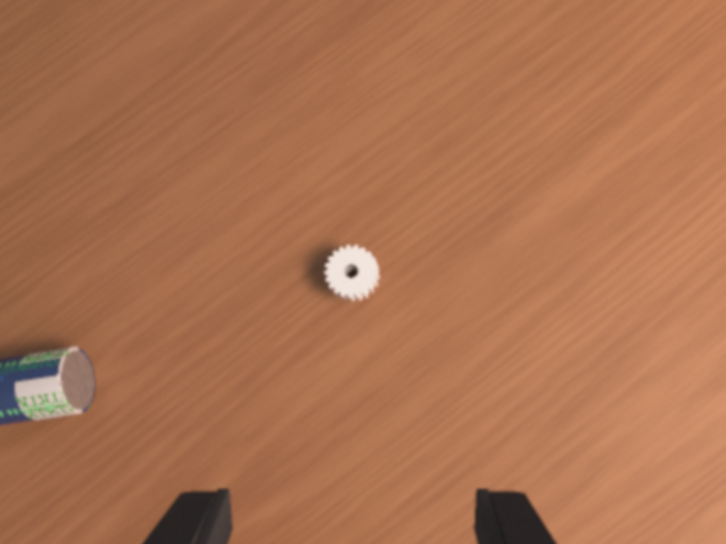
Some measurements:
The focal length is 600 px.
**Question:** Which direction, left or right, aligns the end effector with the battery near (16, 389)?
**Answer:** left

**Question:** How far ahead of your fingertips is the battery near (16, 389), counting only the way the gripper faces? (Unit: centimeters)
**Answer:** 16.4 centimeters

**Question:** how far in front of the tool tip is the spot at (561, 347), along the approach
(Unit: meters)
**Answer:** 0.189 meters

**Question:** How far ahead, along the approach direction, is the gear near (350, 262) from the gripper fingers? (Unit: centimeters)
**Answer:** 20.1 centimeters

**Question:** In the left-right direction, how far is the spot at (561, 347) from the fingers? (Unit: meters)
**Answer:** right 0.098 meters

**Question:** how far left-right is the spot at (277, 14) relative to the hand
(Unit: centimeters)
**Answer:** left 5.2 centimeters

